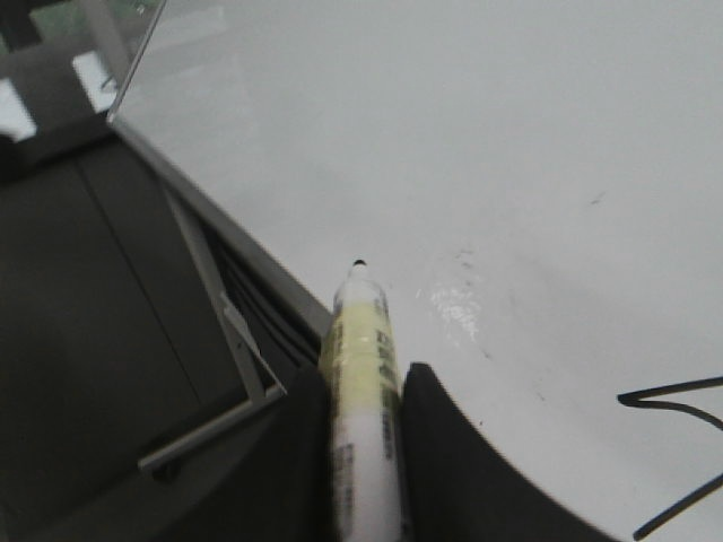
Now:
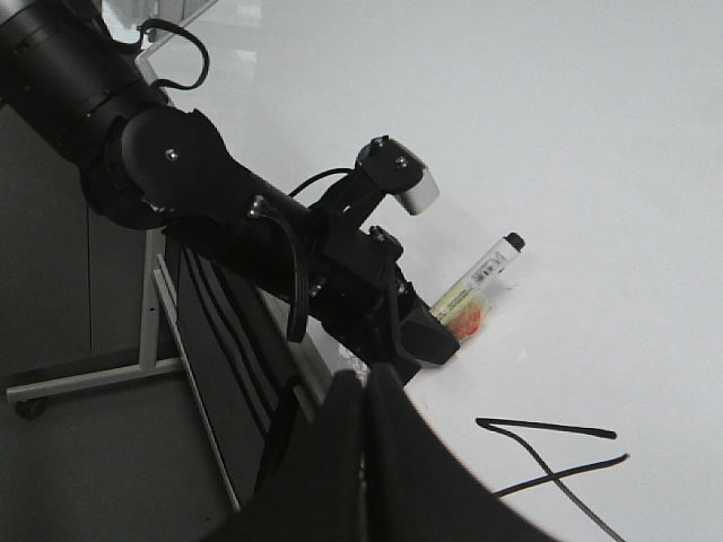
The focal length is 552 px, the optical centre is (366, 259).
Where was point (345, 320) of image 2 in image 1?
moved
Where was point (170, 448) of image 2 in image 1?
hidden
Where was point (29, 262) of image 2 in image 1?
[106, 342]
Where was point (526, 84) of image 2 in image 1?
out of view
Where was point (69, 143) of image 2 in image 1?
moved
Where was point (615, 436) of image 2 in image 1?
out of view
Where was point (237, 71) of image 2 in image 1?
[208, 75]
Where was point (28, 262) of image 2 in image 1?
[105, 342]
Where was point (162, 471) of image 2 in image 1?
hidden
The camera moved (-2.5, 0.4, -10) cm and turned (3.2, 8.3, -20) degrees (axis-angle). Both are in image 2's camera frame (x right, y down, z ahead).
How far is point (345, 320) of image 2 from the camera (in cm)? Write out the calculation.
Match in image 1: it moved, so can't triangulate
Depth ≈ 34.0 cm
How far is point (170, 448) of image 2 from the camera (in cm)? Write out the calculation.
Match in image 1: hidden, so can't triangulate
Depth ≈ 128.5 cm
